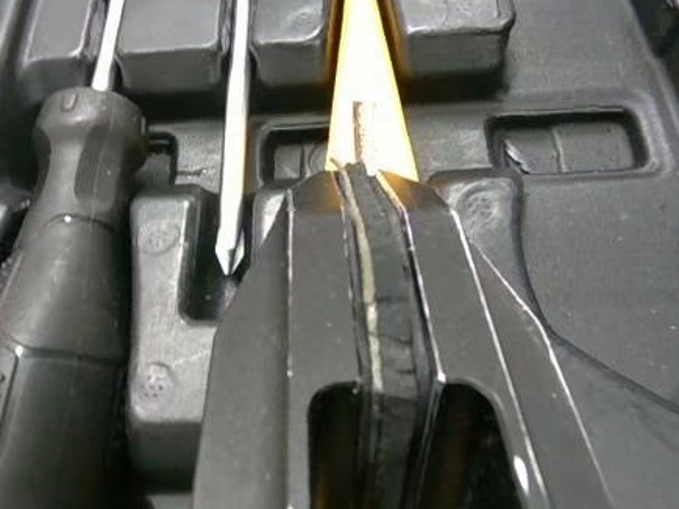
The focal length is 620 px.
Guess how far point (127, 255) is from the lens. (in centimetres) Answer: Maybe 10.1 cm.
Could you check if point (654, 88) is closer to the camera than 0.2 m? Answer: Yes.
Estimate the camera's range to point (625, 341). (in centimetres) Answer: Looks like 9.5 cm.
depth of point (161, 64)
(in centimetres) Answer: The depth is 11.5 cm.
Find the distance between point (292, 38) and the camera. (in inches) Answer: Depth: 4.5 in.
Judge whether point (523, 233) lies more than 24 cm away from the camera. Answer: No.
